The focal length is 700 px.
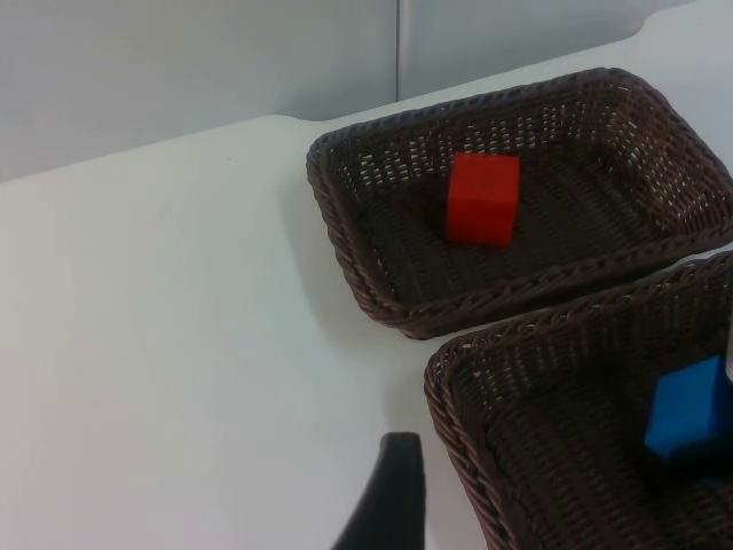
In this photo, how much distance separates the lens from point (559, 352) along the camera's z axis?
46.9 centimetres

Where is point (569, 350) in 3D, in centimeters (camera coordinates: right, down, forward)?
(13.3, 4.2, 47.0)

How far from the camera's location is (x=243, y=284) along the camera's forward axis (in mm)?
554

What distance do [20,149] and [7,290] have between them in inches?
5.16

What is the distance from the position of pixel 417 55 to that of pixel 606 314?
349 millimetres

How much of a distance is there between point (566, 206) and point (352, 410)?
0.24 m

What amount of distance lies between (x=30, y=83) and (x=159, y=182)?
0.12 m

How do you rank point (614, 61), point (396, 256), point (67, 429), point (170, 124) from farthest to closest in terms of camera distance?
point (614, 61)
point (170, 124)
point (396, 256)
point (67, 429)

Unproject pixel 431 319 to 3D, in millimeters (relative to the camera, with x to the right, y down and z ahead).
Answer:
(38, 20, 446)

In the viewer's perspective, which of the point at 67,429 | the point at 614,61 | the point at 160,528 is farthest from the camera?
the point at 614,61

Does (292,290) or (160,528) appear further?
(292,290)

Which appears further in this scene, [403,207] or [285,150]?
[285,150]

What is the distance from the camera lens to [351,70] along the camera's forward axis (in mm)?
669

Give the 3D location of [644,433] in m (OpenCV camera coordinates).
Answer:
(0.178, 0.096, 0.462)

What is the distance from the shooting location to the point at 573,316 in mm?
457

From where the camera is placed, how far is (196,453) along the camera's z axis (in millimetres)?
471

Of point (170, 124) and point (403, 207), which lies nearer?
point (403, 207)

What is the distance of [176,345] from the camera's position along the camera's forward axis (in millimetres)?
521

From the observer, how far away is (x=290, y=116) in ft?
2.23

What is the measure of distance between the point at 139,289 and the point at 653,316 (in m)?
0.38

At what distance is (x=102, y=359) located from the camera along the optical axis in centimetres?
51.5

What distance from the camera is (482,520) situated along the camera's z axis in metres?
0.38

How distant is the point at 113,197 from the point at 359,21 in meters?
0.27
